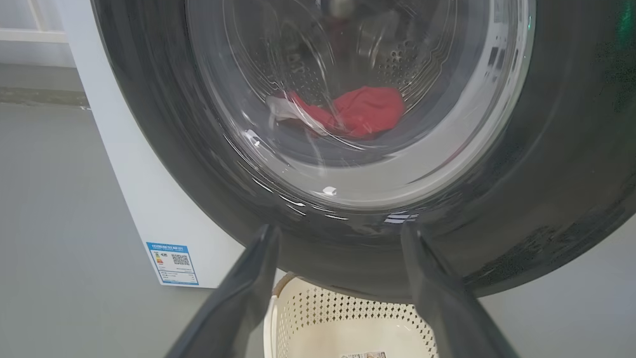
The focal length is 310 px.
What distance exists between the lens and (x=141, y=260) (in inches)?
26.29

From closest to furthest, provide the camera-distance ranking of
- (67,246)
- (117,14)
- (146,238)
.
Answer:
1. (117,14)
2. (146,238)
3. (67,246)

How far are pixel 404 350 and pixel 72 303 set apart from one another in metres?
0.62

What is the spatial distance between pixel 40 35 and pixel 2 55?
12.27 inches

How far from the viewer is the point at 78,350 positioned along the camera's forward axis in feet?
1.66

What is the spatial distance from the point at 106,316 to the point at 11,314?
17.2cm

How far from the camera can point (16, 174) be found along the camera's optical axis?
0.90 m

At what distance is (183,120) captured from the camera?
37.0 cm

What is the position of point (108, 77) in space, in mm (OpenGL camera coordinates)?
(-239, 116, -377)

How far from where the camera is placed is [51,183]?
0.87 m

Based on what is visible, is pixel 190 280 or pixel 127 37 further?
pixel 190 280

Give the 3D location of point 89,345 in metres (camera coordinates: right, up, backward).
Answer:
(-0.385, -0.280, -0.513)

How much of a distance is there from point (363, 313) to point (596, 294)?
57.0 cm

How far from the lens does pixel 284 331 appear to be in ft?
1.58

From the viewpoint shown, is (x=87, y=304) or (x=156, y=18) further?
(x=87, y=304)

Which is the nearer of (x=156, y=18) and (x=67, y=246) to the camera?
(x=156, y=18)

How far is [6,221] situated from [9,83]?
774 mm

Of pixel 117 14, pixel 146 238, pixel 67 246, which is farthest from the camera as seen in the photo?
pixel 67 246

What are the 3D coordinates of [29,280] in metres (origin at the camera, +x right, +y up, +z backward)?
(-0.571, -0.200, -0.616)

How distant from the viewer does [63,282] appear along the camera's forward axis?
0.62 meters

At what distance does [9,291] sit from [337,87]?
0.72 metres

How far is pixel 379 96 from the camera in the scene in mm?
446

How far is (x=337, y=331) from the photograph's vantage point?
54.6 cm
